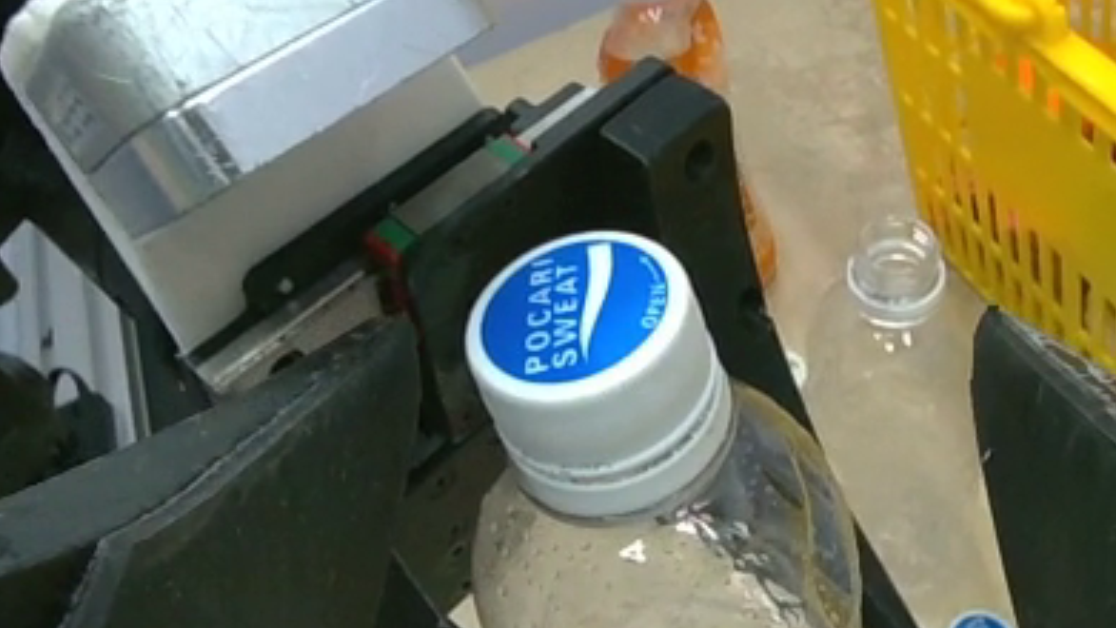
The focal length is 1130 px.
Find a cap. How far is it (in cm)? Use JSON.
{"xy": [592, 349], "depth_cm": 13.2}
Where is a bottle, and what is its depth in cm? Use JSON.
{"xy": [666, 569], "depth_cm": 14.6}
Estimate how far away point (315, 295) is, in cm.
16.4
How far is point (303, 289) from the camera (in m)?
0.164
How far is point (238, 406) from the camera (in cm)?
10.7
